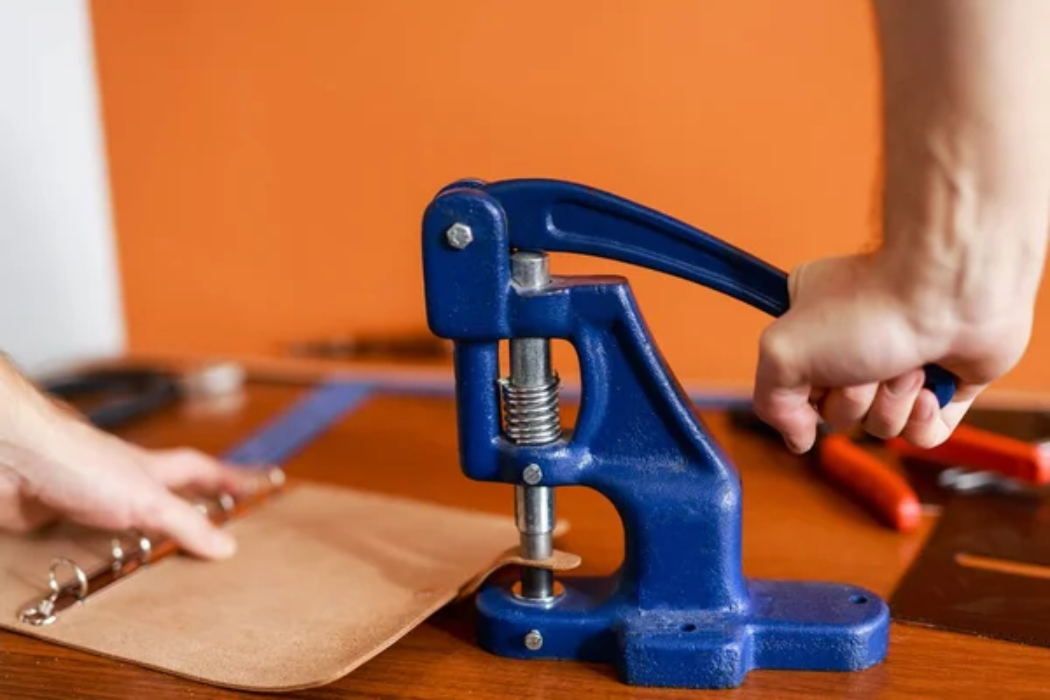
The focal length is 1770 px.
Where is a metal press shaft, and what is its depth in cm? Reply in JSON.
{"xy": [532, 431], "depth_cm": 77.9}
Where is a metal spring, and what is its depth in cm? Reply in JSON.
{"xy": [532, 412], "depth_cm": 77.5}
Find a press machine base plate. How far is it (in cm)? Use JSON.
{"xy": [692, 630], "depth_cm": 76.2}
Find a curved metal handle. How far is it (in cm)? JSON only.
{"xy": [648, 245], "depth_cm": 76.1}
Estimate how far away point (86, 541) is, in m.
0.919
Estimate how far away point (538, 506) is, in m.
0.789
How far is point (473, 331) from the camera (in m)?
0.764
